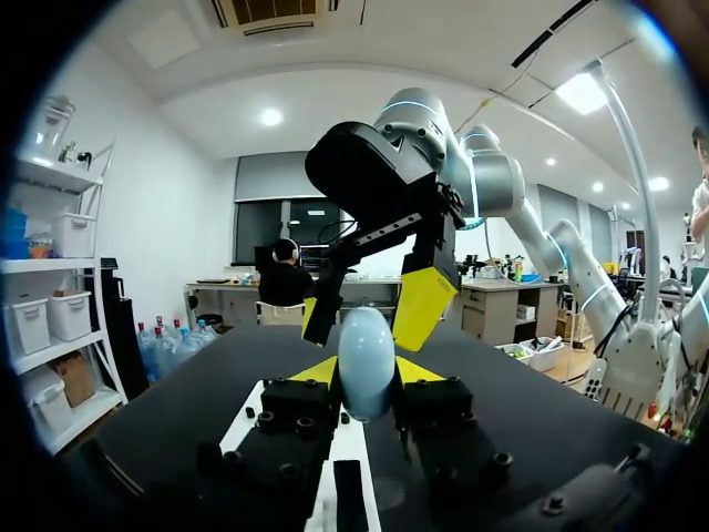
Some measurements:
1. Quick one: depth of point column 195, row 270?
About 7.6 feet
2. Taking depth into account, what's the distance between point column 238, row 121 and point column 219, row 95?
About 1.6 feet
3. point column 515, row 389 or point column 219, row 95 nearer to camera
Point column 515, row 389
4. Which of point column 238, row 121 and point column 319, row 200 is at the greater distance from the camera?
Point column 319, row 200
